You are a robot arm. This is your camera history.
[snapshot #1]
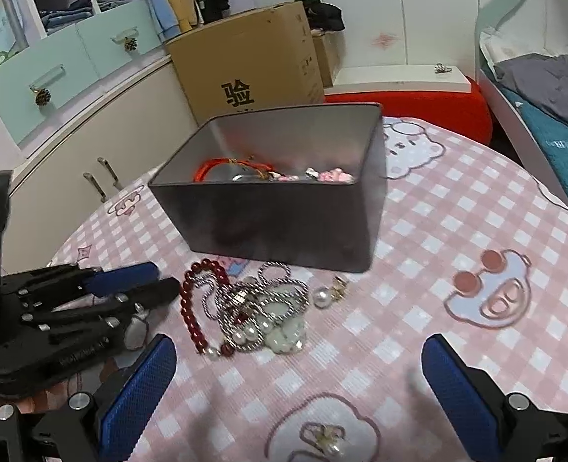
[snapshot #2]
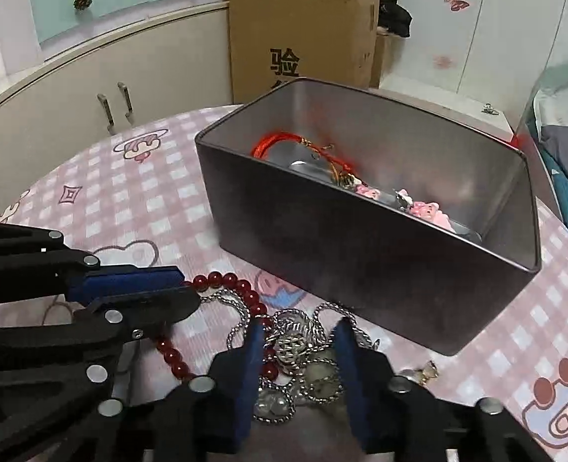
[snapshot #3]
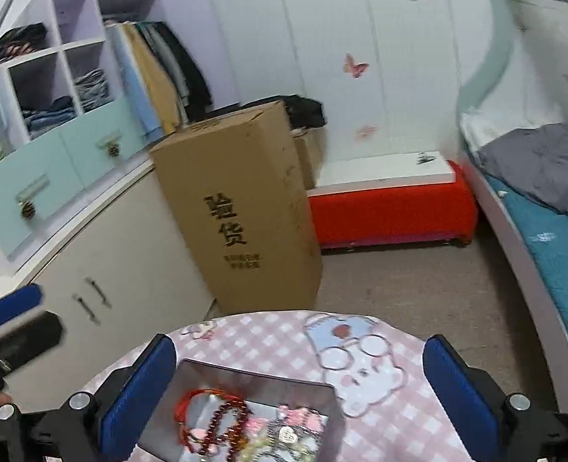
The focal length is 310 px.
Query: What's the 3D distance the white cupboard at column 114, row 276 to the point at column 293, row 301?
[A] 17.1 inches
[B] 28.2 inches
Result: B
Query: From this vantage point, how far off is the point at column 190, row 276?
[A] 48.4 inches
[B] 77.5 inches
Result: A
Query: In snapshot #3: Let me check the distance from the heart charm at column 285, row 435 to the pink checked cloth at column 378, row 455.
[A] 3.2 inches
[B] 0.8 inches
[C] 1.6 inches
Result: A
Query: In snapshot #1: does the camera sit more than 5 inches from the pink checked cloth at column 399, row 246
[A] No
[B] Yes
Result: B
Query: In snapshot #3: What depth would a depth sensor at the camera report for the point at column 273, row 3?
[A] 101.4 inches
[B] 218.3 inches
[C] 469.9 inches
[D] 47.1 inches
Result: D
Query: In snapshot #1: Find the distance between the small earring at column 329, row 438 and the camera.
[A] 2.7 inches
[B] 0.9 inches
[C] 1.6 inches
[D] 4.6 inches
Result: D
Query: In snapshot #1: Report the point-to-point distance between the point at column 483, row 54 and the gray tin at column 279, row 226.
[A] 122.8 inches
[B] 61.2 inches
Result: B
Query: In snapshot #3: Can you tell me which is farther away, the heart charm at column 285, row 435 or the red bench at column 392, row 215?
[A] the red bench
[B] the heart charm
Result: A
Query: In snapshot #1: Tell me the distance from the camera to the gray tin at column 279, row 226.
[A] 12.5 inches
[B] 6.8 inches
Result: B
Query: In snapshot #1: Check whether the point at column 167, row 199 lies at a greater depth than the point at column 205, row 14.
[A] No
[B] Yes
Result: A
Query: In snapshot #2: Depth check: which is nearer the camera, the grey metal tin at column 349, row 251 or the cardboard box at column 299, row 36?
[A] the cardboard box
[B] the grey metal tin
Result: B
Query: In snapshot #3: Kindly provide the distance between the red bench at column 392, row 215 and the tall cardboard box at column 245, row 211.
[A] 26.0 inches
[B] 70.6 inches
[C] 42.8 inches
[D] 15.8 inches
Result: A
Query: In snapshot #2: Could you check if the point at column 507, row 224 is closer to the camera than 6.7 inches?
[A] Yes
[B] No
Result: A
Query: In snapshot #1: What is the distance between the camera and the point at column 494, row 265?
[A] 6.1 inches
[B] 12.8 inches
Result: A
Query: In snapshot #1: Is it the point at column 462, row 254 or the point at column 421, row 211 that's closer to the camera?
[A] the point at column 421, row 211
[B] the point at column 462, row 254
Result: B
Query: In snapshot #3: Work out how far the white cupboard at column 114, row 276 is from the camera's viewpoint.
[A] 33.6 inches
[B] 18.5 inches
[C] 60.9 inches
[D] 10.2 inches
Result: A
